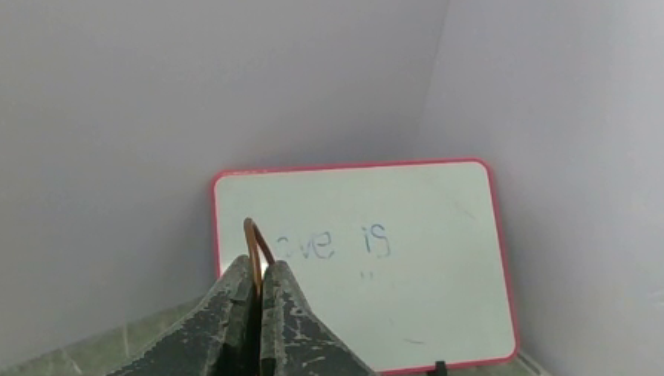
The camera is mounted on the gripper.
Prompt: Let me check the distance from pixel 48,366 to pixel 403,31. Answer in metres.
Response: 0.694

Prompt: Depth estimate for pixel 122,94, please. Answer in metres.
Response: 0.742

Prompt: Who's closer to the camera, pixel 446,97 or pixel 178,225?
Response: pixel 178,225

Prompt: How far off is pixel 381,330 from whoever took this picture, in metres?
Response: 0.895

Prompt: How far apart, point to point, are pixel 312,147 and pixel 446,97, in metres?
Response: 0.234

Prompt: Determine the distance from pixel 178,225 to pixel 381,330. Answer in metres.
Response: 0.319

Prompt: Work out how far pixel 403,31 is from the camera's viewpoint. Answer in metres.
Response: 0.967

